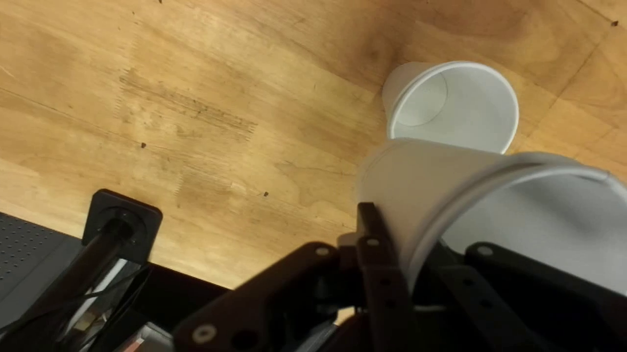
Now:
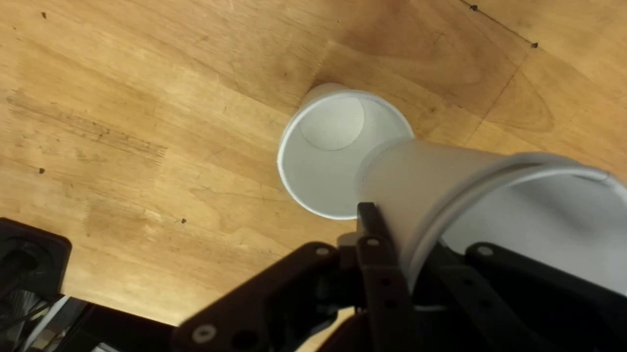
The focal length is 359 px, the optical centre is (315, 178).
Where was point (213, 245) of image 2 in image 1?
[291, 217]
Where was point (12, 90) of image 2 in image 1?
[125, 70]
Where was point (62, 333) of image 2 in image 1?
[103, 316]
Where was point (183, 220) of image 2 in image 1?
[265, 193]
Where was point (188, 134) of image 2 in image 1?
[278, 111]
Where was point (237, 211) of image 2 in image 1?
[316, 186]
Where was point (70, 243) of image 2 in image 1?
[162, 214]
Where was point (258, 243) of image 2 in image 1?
[333, 216]
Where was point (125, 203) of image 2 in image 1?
[214, 176]
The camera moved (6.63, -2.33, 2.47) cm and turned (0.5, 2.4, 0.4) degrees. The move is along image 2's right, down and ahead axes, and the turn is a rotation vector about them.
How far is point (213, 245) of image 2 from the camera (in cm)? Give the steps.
In image 1: (291, 217)
Lens distortion: small
Corrected for the turn = (291, 217) rotated by (-0.5, -2.4, -0.4) degrees = (276, 221)
Parallax in x = 276 - 213 = 63 px
Pixels from centre = 276 - 315 = -39 px
Depth = (focal length * move right - pixels from centre * move ahead) / parallax = (359 * 6.63 - (-39) * 2.47) / 63 = (2380.17 - (-96.33)) / 63 = 2476.5 / 63 = 39.3 cm
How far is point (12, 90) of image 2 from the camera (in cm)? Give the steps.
In image 1: (125, 70)
Lens distortion: small
Corrected for the turn = (125, 70) rotated by (-0.5, -2.4, -0.4) degrees = (105, 72)
Parallax in x = 105 - 12 = 93 px
Pixels from centre = 105 - 315 = -210 px
Depth = (focal length * move right - pixels from centre * move ahead) / parallax = (359 * 6.63 - (-210) * 2.47) / 93 = (2380.17 - (-518.7)) / 93 = 2898.87 / 93 = 31.2 cm
